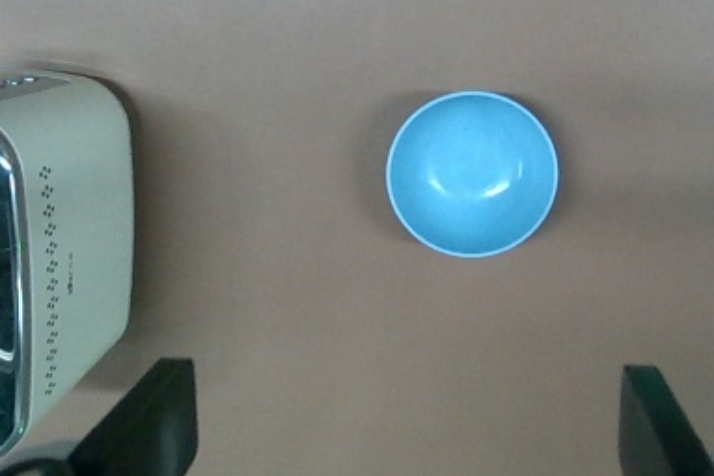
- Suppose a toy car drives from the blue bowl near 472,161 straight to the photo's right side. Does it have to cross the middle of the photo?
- No.
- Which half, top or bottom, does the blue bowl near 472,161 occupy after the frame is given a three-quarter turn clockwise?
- Top.
